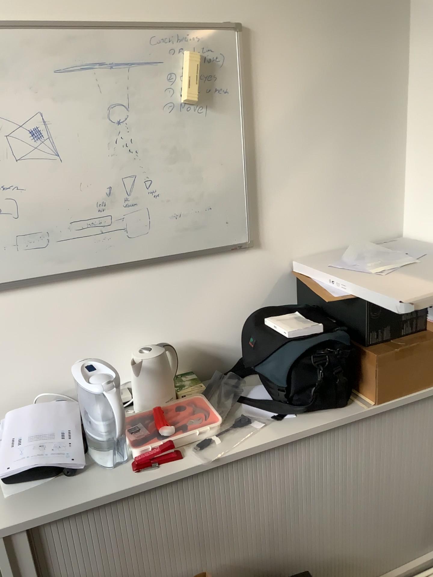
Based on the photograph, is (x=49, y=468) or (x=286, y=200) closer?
(x=49, y=468)

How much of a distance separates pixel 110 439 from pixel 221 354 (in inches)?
23.5

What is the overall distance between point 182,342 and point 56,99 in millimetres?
868

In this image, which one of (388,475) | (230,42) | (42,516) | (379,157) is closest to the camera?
(42,516)

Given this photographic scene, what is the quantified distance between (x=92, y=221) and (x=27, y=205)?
7.4 inches

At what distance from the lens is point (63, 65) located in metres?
1.31

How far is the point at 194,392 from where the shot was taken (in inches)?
62.0

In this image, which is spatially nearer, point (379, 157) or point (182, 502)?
point (182, 502)

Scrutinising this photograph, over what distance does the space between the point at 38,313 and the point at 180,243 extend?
492 millimetres

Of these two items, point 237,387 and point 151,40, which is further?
point 237,387

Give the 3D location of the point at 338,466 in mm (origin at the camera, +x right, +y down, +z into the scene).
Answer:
(390, 587, 1524)

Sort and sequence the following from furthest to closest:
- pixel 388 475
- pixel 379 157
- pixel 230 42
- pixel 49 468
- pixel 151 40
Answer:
pixel 379 157
pixel 388 475
pixel 230 42
pixel 151 40
pixel 49 468

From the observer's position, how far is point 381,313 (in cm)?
152

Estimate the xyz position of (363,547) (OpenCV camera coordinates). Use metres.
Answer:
(0.51, 0.93, 1.67)

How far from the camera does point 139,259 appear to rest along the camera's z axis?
5.04 ft

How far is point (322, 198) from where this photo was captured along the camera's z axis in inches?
69.7

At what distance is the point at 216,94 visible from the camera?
150cm

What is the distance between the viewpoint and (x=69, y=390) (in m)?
1.54

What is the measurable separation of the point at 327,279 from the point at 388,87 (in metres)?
0.78

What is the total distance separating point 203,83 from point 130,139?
286mm

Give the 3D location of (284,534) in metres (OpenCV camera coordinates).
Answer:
(0.22, 0.79, 1.50)

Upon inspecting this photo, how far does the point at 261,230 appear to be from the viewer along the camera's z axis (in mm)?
1690

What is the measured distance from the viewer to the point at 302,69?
161 centimetres
